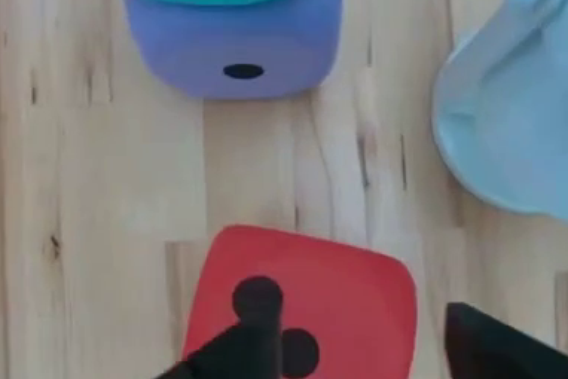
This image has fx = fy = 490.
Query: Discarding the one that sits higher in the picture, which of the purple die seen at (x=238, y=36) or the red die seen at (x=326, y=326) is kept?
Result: The red die
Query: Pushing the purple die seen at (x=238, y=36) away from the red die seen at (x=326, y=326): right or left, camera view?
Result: Left
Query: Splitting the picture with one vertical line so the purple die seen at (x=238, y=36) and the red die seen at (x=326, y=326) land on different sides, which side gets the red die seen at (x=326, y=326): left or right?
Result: Right
